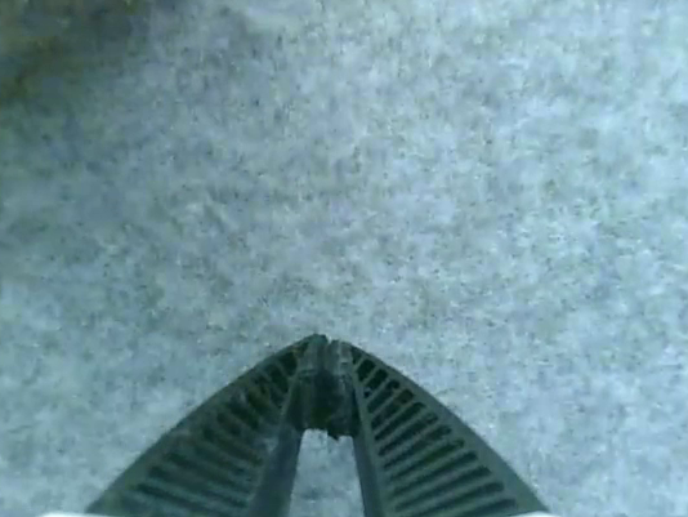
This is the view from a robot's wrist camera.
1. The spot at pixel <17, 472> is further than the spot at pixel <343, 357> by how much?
2.1 cm
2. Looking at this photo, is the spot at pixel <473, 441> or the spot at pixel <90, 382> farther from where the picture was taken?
the spot at pixel <90, 382>
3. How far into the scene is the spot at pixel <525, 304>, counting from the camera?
13.7 cm
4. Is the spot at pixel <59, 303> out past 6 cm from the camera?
yes
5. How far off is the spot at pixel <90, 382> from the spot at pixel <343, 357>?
6.5 cm
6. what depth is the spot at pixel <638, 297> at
13.5 cm
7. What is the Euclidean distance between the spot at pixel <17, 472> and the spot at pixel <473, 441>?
10.9 cm
